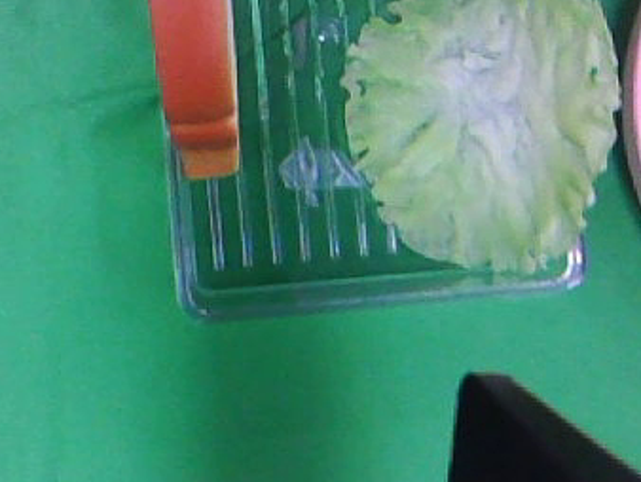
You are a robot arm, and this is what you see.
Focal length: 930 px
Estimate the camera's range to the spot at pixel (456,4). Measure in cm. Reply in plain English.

In this image, the depth of the spot at pixel (456,4) is roughly 35.3 cm.

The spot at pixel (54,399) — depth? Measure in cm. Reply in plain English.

The spot at pixel (54,399) lies at roughly 33.5 cm from the camera.

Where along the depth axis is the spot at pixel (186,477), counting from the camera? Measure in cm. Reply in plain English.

The spot at pixel (186,477) sits 34.5 cm from the camera.

